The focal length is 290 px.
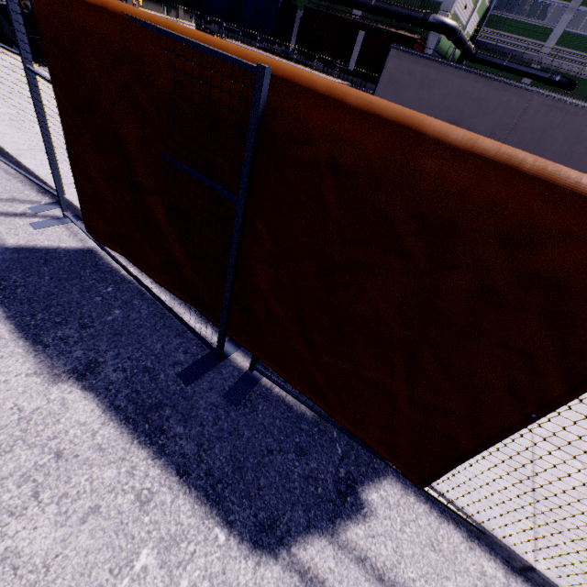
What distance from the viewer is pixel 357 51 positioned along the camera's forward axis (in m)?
30.0

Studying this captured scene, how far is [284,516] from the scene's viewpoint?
6.57ft

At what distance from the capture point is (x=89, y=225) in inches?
119

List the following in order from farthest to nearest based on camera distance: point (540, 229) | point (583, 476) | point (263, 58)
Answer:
point (583, 476), point (263, 58), point (540, 229)

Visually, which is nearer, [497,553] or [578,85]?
[497,553]

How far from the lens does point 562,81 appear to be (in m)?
31.9

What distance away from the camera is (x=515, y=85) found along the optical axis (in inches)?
543

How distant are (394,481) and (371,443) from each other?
1.75ft

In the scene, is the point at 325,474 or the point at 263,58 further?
the point at 325,474

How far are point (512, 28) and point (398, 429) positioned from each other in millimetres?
51336

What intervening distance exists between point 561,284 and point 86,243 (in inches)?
169

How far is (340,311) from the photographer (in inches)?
70.8

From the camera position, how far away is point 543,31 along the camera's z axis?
108ft

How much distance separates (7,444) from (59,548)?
0.76m

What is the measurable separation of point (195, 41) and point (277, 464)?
8.94 feet

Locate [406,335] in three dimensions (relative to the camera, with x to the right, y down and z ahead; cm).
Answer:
(63, 23, 163)

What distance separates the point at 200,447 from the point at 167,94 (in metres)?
2.39

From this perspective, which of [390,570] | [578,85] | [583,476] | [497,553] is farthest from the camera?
[578,85]

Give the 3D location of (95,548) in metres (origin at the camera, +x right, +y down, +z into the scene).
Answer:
(-1.12, 1.45, 1.67)

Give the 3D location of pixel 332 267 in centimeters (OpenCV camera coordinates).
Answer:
(23, -15, 170)

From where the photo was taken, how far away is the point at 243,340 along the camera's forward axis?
2502mm

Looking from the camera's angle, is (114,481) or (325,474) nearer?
(114,481)

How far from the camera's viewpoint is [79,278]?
3.09 meters
